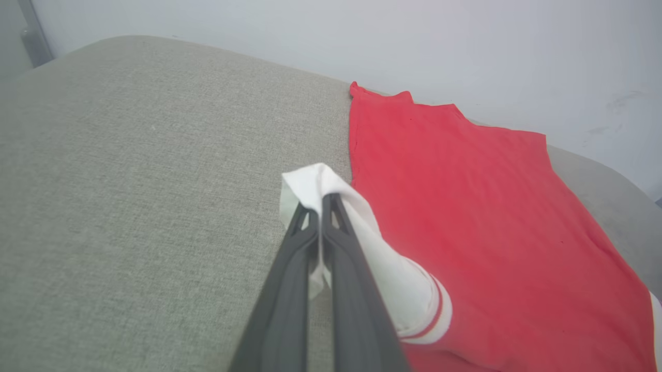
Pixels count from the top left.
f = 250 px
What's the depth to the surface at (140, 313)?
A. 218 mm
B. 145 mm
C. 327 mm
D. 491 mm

B.

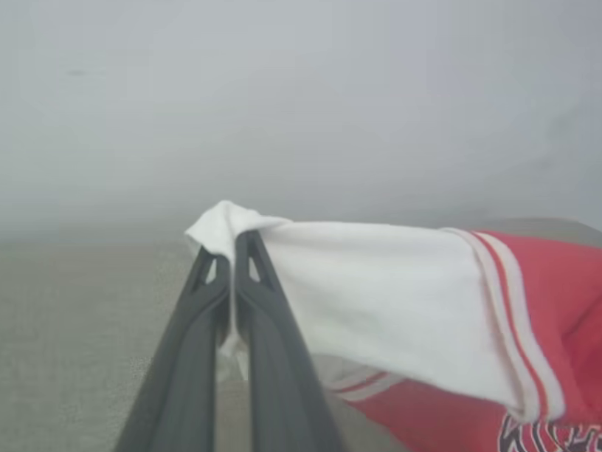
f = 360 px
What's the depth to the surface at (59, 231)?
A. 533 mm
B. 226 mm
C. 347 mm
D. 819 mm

A.

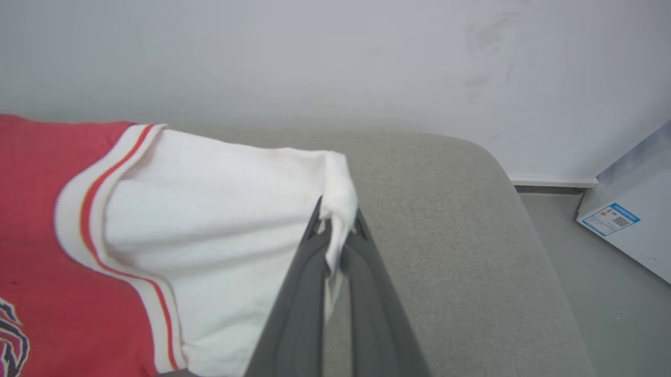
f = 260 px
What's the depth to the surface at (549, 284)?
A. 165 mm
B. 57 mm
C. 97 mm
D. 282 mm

D.

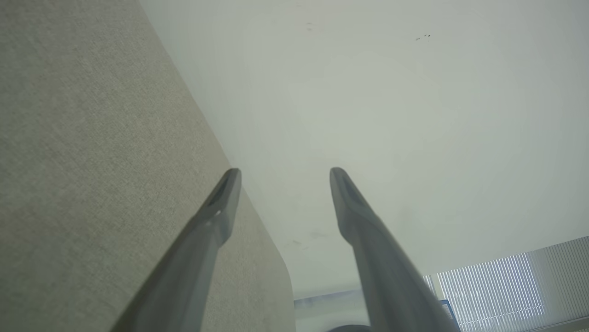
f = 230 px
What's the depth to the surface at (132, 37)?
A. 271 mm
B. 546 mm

A.

